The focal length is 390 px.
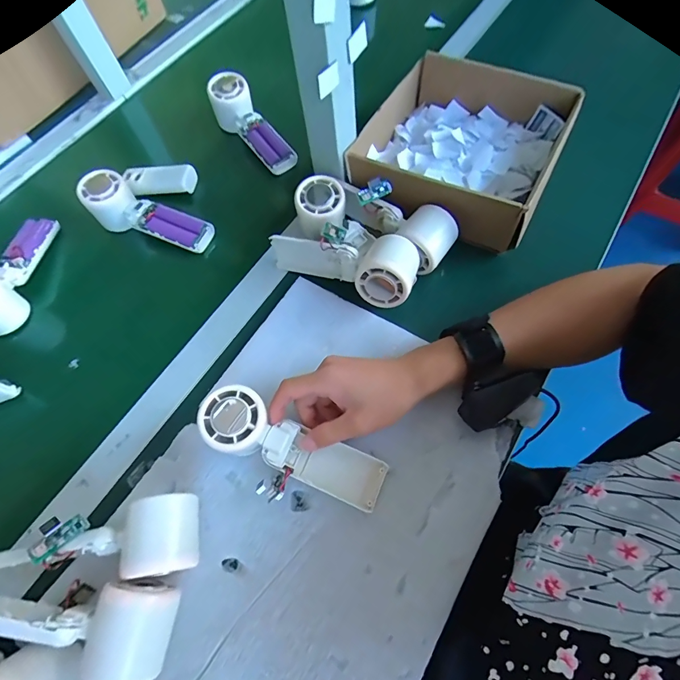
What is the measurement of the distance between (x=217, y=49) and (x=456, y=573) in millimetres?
949

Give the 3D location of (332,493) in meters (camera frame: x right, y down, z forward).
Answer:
(-0.006, 0.130, 0.327)

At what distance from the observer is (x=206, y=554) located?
1.088ft

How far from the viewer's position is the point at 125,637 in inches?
10.58

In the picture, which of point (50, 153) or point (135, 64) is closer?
point (50, 153)

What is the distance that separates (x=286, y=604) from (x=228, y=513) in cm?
8.8

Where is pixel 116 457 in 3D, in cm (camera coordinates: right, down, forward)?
(-22.0, 11.6, 37.9)

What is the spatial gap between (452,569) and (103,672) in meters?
0.256

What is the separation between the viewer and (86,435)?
841 millimetres

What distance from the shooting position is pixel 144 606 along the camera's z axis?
10.98 inches

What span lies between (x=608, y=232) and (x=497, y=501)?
63.1 cm

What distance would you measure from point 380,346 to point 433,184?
0.577 feet

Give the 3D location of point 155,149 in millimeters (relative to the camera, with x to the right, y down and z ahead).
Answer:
(-338, -349, 707)

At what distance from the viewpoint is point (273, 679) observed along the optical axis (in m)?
0.289

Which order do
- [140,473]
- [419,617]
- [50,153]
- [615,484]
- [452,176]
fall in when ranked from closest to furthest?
[615,484], [419,617], [140,473], [452,176], [50,153]

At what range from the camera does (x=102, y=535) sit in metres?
0.304

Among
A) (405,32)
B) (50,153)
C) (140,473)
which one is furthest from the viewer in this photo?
(405,32)

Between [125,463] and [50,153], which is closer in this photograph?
[125,463]

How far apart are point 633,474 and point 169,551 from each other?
0.325 meters

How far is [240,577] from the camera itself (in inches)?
12.68

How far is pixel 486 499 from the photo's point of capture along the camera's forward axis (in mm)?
328

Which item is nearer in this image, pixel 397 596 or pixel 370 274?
pixel 397 596

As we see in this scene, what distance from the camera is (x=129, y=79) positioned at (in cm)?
64.4
